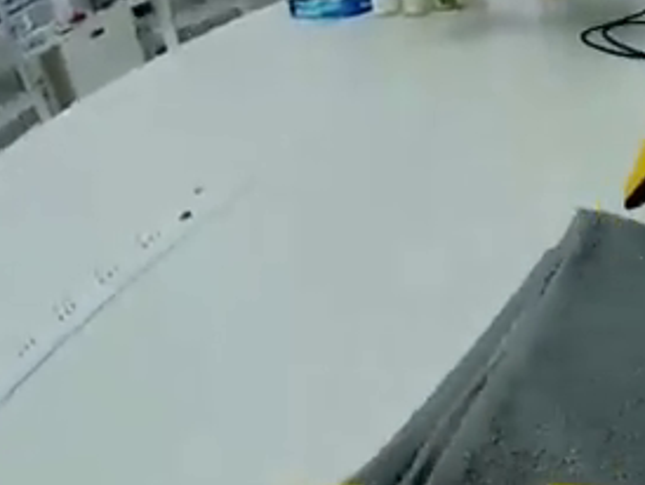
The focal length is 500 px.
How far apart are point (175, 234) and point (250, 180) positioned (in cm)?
7.6

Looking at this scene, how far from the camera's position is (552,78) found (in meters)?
0.436

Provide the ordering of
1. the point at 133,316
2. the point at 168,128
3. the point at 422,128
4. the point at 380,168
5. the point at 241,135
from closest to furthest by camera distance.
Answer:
1. the point at 133,316
2. the point at 380,168
3. the point at 422,128
4. the point at 241,135
5. the point at 168,128

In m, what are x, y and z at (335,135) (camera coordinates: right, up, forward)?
(0.009, 0.091, 0.425)

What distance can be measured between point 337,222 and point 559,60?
0.338m

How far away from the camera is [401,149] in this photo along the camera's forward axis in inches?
15.00

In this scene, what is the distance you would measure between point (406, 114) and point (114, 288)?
28.1 centimetres

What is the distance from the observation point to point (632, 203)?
194mm

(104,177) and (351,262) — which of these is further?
(104,177)

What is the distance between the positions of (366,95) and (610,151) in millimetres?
249

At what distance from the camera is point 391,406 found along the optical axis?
8.26 inches

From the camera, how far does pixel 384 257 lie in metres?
0.287

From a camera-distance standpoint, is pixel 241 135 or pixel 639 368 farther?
pixel 241 135

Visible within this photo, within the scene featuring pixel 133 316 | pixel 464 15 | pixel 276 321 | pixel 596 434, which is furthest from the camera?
pixel 464 15

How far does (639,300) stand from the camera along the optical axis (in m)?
0.169

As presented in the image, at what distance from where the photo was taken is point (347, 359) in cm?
23.7

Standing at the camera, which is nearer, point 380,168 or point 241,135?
point 380,168

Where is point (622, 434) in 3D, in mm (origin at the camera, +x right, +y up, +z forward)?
(94, -64, 132)

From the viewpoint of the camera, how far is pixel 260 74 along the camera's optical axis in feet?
2.041

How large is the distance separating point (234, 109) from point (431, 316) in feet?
1.254

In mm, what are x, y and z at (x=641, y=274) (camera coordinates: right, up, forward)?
(132, -13, 178)

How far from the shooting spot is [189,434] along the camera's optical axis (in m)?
0.226

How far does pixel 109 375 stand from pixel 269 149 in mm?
239
